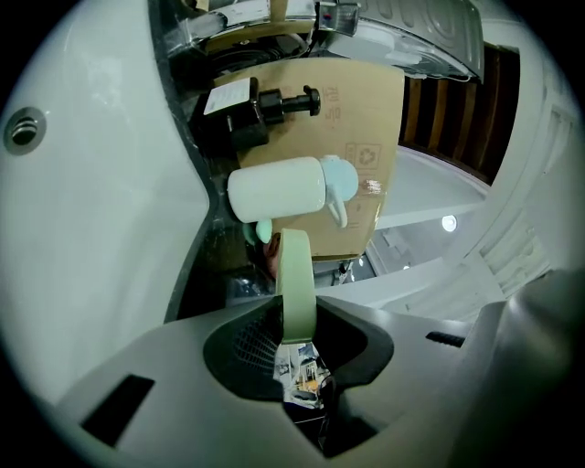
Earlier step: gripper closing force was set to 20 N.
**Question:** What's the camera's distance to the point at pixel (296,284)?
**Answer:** ~96 millimeters.

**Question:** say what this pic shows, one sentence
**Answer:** A fisheye wrist-camera view of a gripper with a pale green object at its jaws, next to a white basin, with a black pump bottle and a white bottle with a light blue top in front of a cardboard box.

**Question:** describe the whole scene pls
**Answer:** The view is sideways, with a smooth white basin with a round metal-rimmed hole on the left and a dark surface beside it. A black pump bottle and a white bottle with a light blue top sit in front of a brown cardboard box. The grey gripper body fills the bottom, with a pale green piece at its jaws, and a white ceiling with lights is off to the right.

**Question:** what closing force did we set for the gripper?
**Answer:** 20 N

